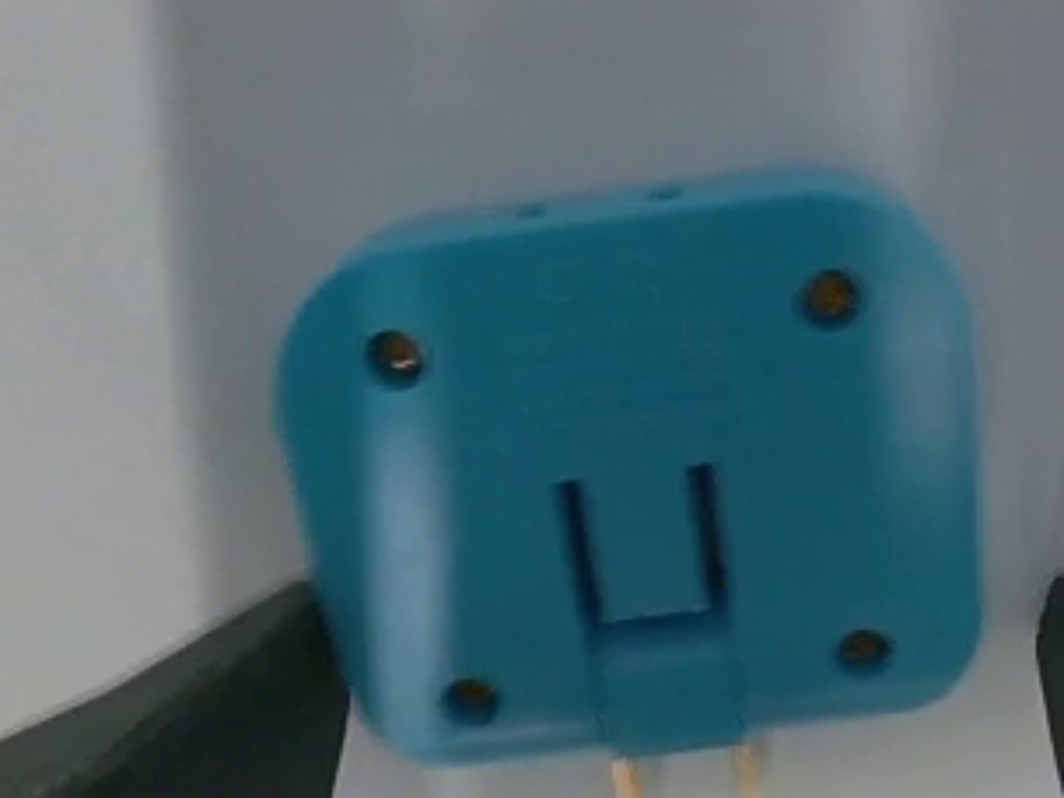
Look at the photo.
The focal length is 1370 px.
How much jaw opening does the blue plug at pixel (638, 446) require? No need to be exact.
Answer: The blue plug at pixel (638, 446) has a width of 7 centimetres.
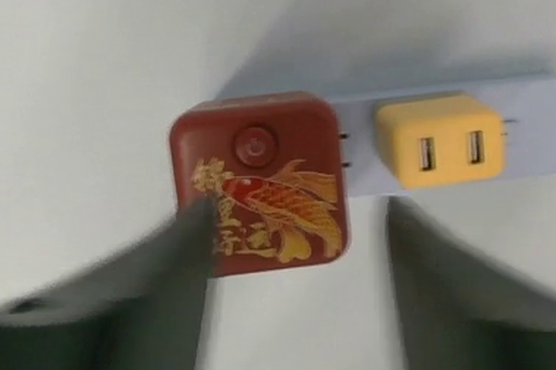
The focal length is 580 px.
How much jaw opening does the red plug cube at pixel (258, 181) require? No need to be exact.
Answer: The red plug cube at pixel (258, 181) has a width of 6 centimetres.
